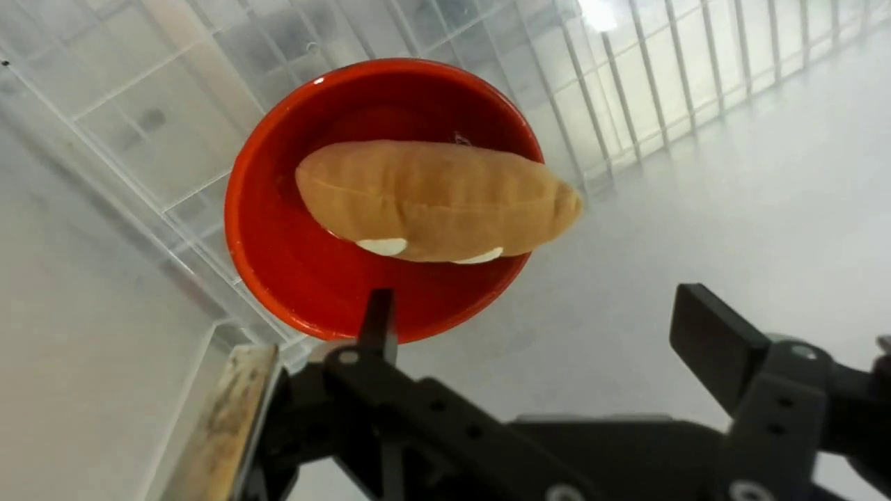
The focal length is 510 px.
Straight-line distance, the red bowl seen at (409, 99) to the bread seen at (437, 202): 6.2 centimeters.
The bread seen at (437, 202) is at a depth of 22.7 centimeters.
The span of the bread seen at (437, 202) along its longest direction is 13.8 centimeters.
The physical width of the bread seen at (437, 202) comes out to 5.5 centimeters.
